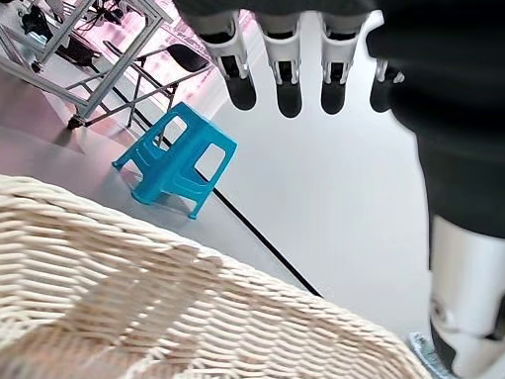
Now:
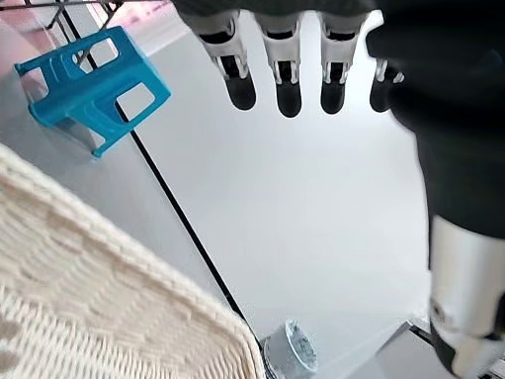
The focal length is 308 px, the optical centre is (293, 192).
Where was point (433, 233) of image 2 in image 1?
on the gripper
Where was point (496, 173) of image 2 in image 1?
on the gripper
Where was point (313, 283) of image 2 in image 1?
[430, 289]
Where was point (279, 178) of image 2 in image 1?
[357, 190]
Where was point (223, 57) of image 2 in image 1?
on the gripper
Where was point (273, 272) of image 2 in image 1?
[382, 287]
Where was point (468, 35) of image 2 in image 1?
on the gripper
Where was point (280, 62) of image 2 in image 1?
on the gripper
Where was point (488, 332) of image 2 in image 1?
on the gripper
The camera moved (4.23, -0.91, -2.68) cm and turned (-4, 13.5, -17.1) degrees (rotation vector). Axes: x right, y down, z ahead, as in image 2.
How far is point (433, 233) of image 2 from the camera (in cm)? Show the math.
Match in image 1: it moves with the camera, so can't triangulate
Depth ≈ 7.3 cm
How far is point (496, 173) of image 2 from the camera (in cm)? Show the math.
Match in image 1: it moves with the camera, so can't triangulate
Depth ≈ 5.5 cm
